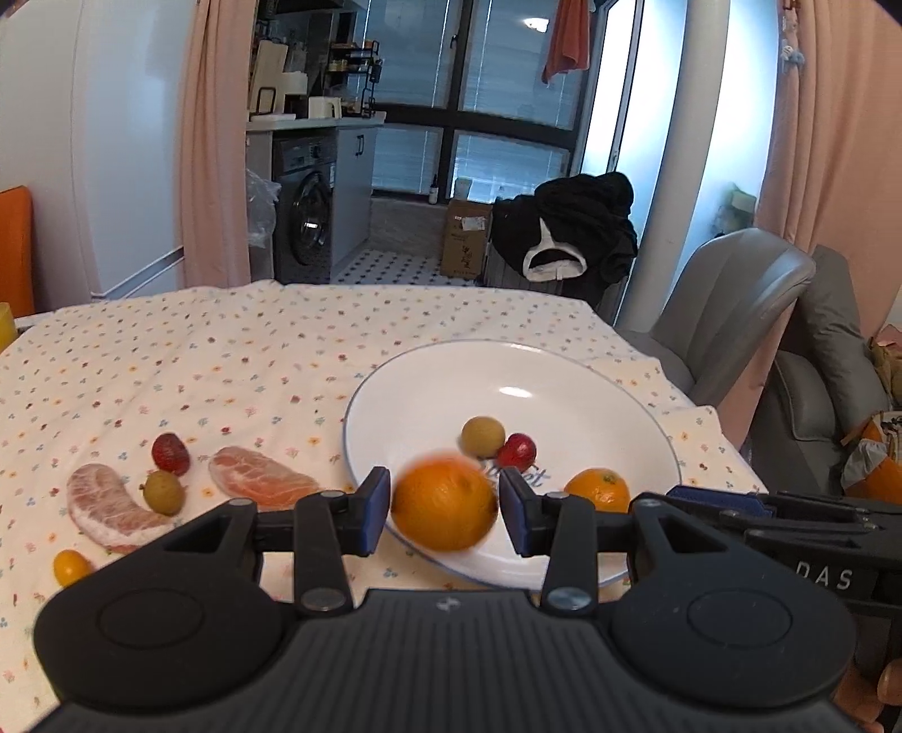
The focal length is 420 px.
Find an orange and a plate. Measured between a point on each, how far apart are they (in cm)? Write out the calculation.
Orange: at (445, 504), depth ≈ 13.1 cm
Plate: at (516, 392), depth ≈ 31.5 cm
Gap across the image ≈ 6.0 cm
Depth gap = 31.5 − 13.1 = 18.4 cm
Straight-line distance = √(gap across the image² + depth gap²) = √(6.0² + 18.4²) = 19.4 cm
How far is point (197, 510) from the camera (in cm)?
20.2
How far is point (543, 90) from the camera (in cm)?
214.5
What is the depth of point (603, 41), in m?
1.695
